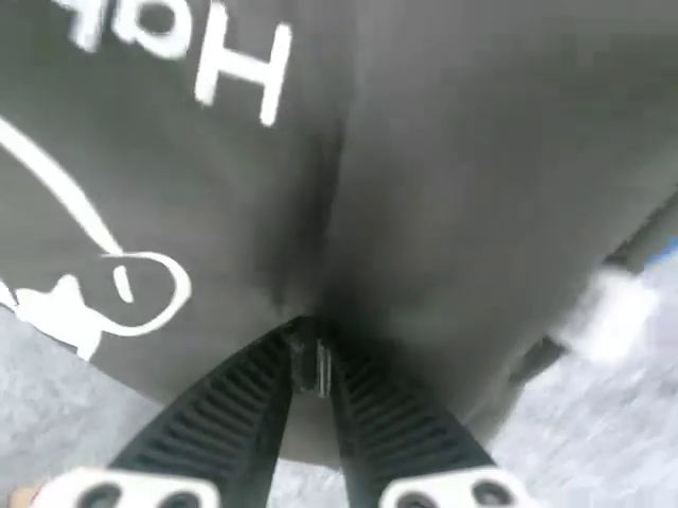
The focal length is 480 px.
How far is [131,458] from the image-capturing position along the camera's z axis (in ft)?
0.261

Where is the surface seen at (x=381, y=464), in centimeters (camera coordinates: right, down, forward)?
(0.6, 3.6, 8.3)

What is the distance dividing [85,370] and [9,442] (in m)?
0.063

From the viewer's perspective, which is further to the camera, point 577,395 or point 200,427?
point 577,395

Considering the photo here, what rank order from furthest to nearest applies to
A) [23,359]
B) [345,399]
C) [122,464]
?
1. [23,359]
2. [345,399]
3. [122,464]

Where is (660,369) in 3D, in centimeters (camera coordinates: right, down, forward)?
(14.4, 5.3, 22.1)

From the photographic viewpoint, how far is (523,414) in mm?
230

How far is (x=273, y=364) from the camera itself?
0.111 m

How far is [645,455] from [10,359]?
307 mm

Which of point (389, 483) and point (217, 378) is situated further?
point (217, 378)

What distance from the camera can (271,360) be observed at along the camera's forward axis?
113mm

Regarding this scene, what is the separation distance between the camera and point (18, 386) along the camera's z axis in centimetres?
21.8

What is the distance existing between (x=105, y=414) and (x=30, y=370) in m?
0.038

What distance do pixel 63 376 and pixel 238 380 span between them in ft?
0.514

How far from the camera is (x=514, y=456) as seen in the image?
9.46 inches

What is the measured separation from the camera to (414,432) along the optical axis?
90 millimetres

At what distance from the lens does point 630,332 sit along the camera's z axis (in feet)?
0.702
